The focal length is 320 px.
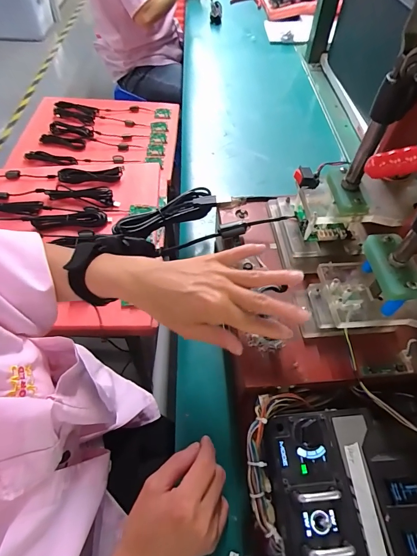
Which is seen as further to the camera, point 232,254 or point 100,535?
point 100,535

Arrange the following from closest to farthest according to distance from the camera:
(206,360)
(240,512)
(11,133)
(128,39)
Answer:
(240,512) < (206,360) < (128,39) < (11,133)

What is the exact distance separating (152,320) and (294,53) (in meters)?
0.833

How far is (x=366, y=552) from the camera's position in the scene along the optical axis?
9.14 inches

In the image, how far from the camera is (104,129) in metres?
1.097

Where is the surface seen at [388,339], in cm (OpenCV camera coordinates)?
(17.9, 6.1, 32.2)

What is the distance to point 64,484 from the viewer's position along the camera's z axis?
0.286 m

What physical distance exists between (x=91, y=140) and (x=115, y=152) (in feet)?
0.303

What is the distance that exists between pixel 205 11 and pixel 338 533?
1.411m

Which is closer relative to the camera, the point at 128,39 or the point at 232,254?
the point at 232,254

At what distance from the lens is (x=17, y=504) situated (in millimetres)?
237

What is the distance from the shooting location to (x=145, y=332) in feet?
2.235

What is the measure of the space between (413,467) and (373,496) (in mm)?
39

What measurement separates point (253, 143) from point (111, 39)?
0.954 m

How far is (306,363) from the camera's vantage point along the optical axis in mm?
303

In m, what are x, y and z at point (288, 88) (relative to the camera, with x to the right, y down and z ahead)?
(0.191, -0.454, 0.777)

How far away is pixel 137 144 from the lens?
105.2 centimetres

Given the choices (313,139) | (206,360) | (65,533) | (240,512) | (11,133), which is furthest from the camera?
(11,133)

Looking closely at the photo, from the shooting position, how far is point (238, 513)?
11.91 inches

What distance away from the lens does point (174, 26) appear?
4.069ft

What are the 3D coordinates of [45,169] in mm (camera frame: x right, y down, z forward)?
(-401, -267, 799)

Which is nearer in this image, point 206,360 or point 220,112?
point 206,360

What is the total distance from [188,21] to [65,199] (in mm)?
888
